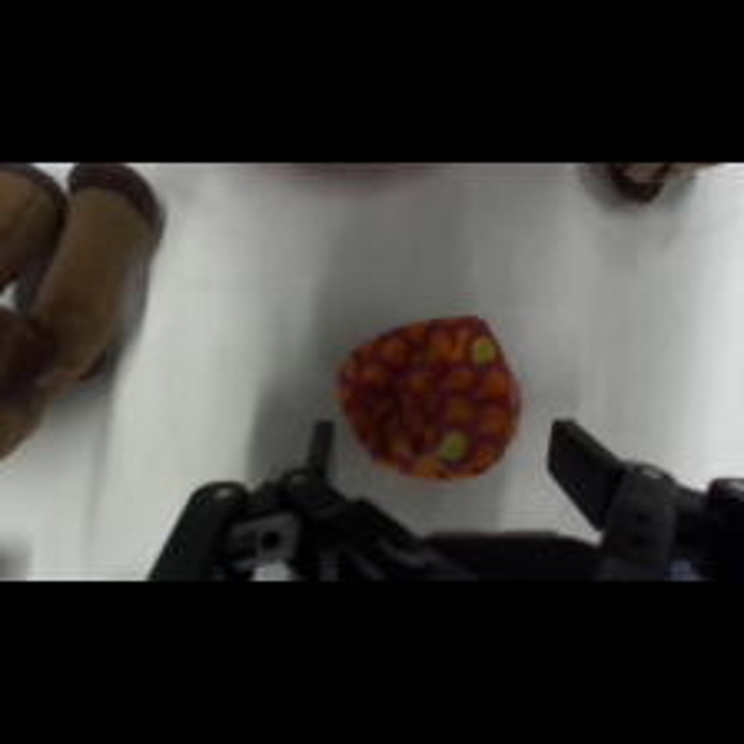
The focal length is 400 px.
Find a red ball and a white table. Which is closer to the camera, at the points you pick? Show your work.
Red ball: pixel (433, 400), depth ≈ 15.1 cm
White table: pixel (250, 333), depth ≈ 19.0 cm
Comparison: 15.1 < 19.0
Closer: red ball
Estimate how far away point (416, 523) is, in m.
0.202
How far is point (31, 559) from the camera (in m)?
0.186
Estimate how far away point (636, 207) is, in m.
0.204
